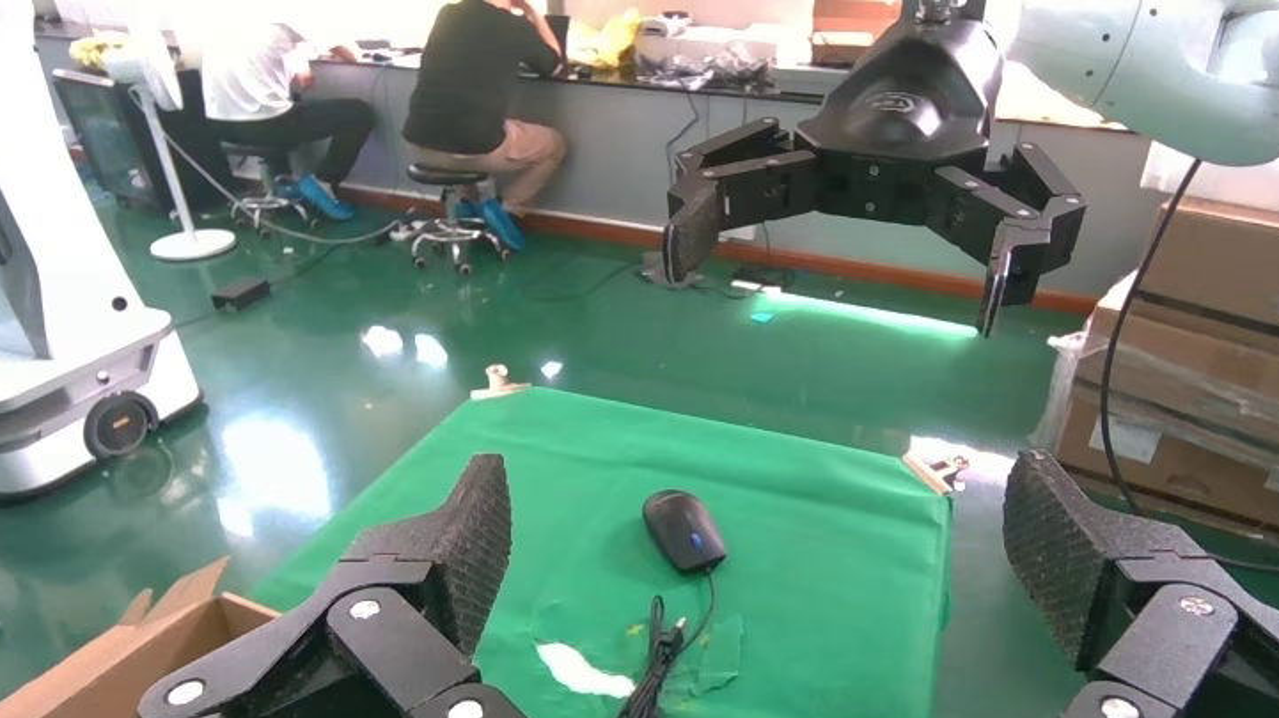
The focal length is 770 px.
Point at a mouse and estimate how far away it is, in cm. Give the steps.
Pixel: (682, 529)
Edges: (659, 550), (708, 511)
Size in pixels = sqrt((708 - 659)**2 + (550 - 511)**2) = 63 px
True size ~ 6.2 cm
Distance = focal length * true size / size in pixels = 770 * 6.2 / 63 = 75.8 cm
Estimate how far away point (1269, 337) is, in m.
1.683
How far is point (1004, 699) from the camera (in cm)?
153.4
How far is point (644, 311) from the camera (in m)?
2.992
